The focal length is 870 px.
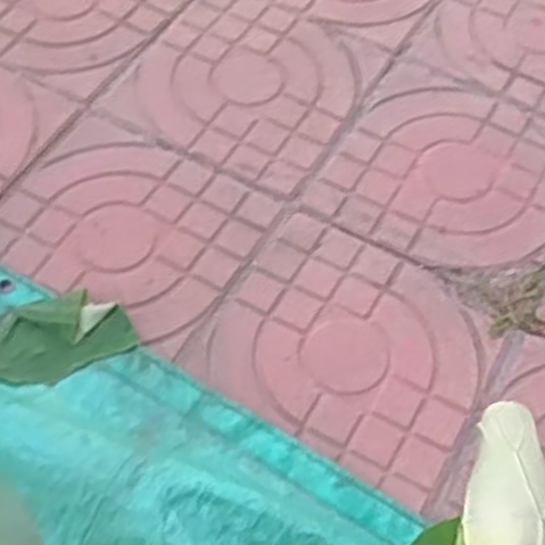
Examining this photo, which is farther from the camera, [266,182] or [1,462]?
[266,182]

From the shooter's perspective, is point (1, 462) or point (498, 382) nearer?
point (1, 462)

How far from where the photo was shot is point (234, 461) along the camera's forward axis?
864 millimetres

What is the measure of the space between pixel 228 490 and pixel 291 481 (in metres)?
0.075

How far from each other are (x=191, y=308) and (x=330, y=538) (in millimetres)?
304

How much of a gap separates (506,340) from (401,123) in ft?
1.098

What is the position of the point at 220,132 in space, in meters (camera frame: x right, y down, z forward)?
(-0.066, -0.176, 1.108)

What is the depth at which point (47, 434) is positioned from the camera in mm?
835

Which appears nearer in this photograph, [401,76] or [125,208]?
[125,208]

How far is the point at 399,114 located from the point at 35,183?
0.468 meters

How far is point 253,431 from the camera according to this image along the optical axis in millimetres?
886

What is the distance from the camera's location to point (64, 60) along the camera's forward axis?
1166 mm

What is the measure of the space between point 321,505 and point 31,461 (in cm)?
27.9

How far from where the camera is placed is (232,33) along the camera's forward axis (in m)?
1.207

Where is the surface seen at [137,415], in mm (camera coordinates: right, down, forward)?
(-138, 147, 887)

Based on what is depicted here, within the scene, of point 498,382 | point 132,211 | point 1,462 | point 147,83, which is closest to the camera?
point 1,462

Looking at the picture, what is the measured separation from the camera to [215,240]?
1.021 metres

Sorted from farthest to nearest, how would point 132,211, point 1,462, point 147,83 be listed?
1. point 147,83
2. point 132,211
3. point 1,462

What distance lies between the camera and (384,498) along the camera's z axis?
0.851 m

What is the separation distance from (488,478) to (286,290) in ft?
1.589

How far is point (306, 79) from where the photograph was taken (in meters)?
1.163

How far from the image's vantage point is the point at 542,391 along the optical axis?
90.7 centimetres

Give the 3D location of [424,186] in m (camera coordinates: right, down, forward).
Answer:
(0.188, -0.106, 1.069)
